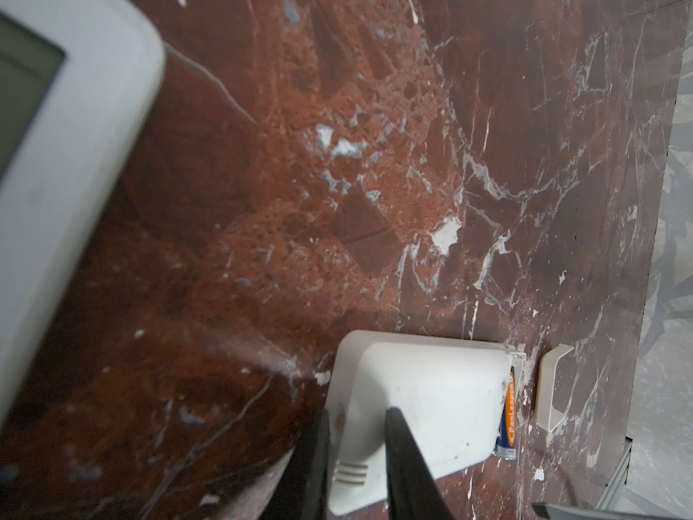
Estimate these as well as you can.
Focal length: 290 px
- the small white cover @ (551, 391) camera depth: 8.0 inches.
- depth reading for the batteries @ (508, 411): 5.8 inches.
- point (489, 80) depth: 5.4 inches.
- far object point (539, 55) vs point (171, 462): Point (539, 55).
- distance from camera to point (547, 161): 7.3 inches.
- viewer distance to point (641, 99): 12.3 inches.
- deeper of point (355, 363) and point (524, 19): Point (524, 19).
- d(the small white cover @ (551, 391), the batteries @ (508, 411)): 3.4 inches.
